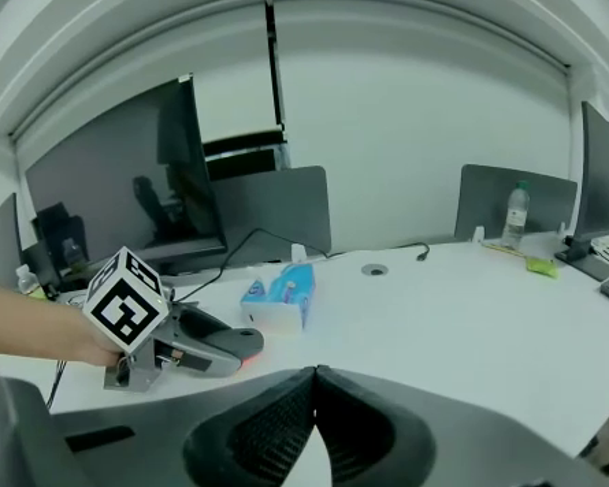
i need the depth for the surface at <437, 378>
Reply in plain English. Its depth is about 8 in.
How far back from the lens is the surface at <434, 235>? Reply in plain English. Roughly 33 in from the viewpoint.
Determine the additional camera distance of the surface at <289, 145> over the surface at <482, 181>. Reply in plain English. Just about 9 in.
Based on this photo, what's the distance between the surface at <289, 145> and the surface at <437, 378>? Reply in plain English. It comes to 31 in.
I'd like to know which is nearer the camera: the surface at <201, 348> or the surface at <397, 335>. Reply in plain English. The surface at <201, 348> is nearer.
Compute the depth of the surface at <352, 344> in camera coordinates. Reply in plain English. About 11 in from the camera.
